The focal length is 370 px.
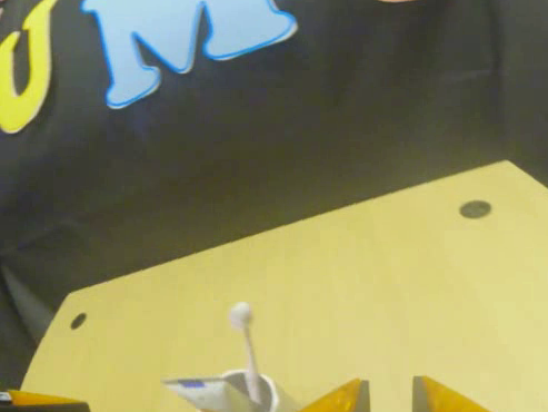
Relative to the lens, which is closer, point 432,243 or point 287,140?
point 432,243

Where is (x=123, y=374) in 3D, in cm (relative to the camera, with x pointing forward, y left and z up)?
(48.9, 27.1, -28.9)

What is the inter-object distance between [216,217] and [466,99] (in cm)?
54.2

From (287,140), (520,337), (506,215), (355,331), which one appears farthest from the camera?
(287,140)

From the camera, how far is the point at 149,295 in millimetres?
692

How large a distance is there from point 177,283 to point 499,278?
0.581 m

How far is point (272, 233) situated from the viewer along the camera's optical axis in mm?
722

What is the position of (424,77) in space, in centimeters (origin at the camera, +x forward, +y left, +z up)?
(53.4, -23.8, 25.5)

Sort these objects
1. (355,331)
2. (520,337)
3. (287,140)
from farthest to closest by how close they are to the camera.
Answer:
(287,140) → (355,331) → (520,337)

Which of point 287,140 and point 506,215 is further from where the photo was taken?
point 287,140

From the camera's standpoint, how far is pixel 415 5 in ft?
1.547

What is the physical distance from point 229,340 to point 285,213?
317 mm

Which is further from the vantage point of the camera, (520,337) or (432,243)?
(432,243)

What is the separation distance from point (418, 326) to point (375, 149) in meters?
0.377

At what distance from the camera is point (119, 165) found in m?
0.680

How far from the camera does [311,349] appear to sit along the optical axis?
0.399 meters

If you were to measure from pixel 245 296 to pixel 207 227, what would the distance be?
0.234 m

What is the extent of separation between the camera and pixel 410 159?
2.026 feet

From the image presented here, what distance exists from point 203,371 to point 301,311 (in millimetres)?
170

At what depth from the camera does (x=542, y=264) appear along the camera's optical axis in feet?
1.123

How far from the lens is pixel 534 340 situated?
26.1cm

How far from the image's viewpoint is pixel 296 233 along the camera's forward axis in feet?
2.231

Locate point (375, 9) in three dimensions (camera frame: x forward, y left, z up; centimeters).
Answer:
(48.6, -13.3, 36.7)
